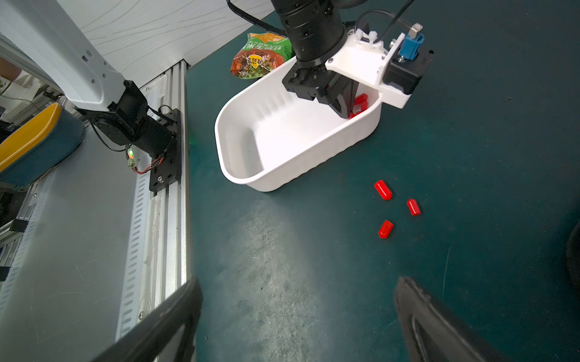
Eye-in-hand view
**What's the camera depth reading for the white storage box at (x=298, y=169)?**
Looks like 29.6 cm.

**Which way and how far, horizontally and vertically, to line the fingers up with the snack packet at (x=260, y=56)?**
Shift it 7.3 cm left and 10.7 cm up.

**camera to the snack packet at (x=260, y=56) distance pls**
The snack packet at (x=260, y=56) sits about 41.1 cm away.

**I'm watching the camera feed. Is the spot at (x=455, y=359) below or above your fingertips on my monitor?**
The spot at (x=455, y=359) appears below the fingertips in the camera image.

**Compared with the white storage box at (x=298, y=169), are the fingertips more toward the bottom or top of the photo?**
The fingertips are closer to the bottom edge than the white storage box at (x=298, y=169).

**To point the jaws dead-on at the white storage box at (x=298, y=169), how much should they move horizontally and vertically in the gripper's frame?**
The sideways and vertical offset from the gripper's axis to the white storage box at (x=298, y=169) is 0.5 cm right and 3.6 cm down.

